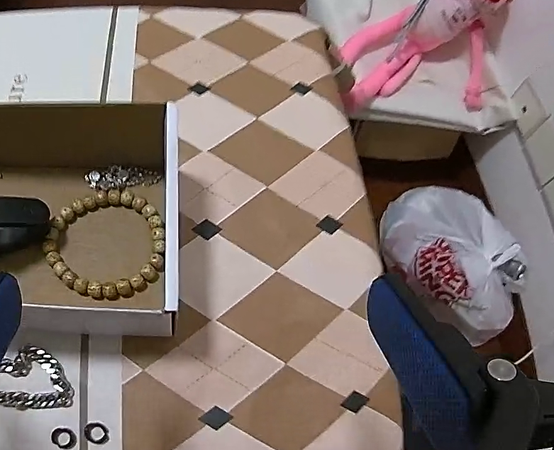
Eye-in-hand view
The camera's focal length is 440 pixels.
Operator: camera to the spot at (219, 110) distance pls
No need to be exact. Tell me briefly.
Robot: 33 cm or so.
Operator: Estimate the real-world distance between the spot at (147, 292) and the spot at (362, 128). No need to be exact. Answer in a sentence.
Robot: It's about 57 cm.
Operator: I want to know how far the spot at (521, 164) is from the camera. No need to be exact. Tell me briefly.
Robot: Maybe 71 cm.
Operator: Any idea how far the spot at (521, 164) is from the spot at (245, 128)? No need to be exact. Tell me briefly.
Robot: Somewhere around 61 cm.
